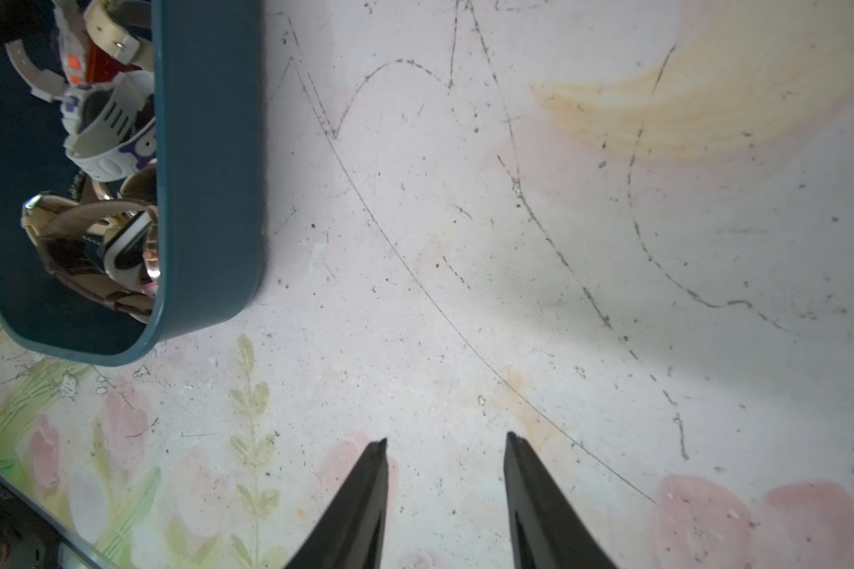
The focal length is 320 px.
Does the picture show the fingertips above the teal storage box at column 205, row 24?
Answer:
No.
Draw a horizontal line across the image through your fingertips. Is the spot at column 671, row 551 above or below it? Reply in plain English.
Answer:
In the image, the spot at column 671, row 551 is below the fingertips.
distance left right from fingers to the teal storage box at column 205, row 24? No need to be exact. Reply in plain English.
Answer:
The lateral move that lines the hand up with the teal storage box at column 205, row 24 is 117 millimetres left.
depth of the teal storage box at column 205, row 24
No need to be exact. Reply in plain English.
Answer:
The teal storage box at column 205, row 24 lies at roughly 156 millimetres from the camera.
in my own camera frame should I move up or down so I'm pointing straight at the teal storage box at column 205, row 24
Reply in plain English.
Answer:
As shown by the wrist cam, the gripper reaches the teal storage box at column 205, row 24 in aim by moving up.
